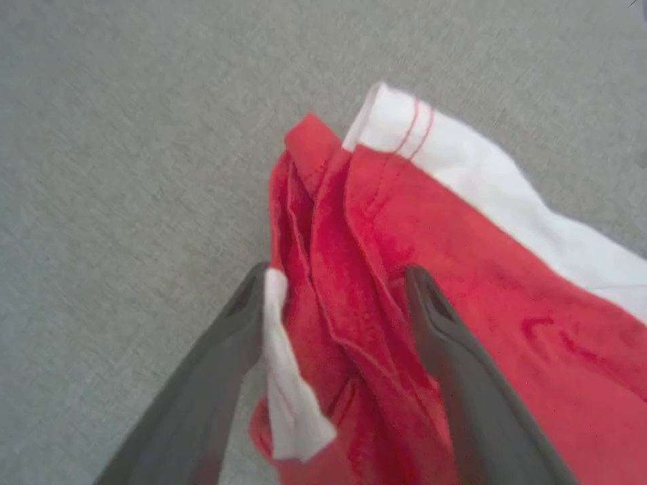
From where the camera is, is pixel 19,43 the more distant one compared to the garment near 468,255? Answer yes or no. Yes
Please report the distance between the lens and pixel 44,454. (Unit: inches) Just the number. 5.1
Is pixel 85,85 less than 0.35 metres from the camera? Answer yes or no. Yes
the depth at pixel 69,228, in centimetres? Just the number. 13.9
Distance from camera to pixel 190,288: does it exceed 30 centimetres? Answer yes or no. No
